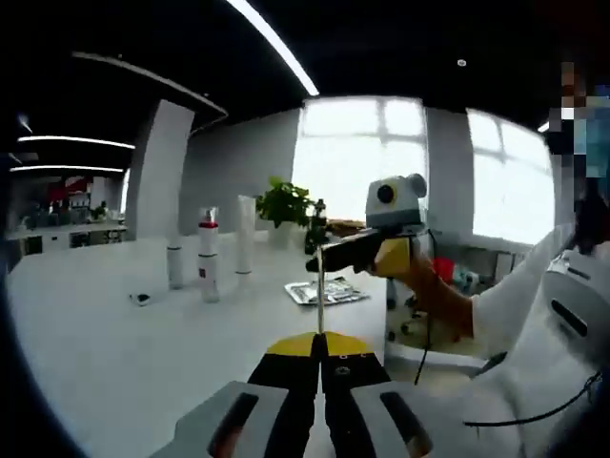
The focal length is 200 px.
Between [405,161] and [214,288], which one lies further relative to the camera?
[405,161]

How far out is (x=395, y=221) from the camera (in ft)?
0.80

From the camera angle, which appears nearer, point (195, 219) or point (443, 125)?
point (443, 125)

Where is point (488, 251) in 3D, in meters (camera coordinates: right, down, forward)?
(2.000, 0.127, 1.685)

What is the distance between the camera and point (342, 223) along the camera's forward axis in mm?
1164

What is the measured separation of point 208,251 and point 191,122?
3.19m

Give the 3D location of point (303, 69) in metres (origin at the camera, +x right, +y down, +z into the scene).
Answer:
(-0.118, -1.754, 1.515)

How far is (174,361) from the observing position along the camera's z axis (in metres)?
0.15

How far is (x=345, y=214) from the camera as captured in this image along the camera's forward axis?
2.32 metres

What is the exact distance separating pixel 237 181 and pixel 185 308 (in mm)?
2893

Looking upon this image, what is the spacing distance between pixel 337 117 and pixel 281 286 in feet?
8.11

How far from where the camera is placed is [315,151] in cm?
236.5

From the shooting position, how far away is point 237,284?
416 mm

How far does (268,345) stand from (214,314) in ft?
0.37

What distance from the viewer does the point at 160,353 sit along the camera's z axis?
5.91 inches

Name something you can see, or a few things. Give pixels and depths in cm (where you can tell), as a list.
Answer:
- thin flat card (320, 305)
- leafy green plant (284, 201): 103.9 cm
- tall white tube (245, 235): 38.5 cm
- white worktop (114, 363)
- short white bottle (175, 266): 33.2 cm
- red collar (208, 225): 40.6 cm

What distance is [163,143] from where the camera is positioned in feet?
6.38

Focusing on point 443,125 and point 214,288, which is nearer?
point 214,288
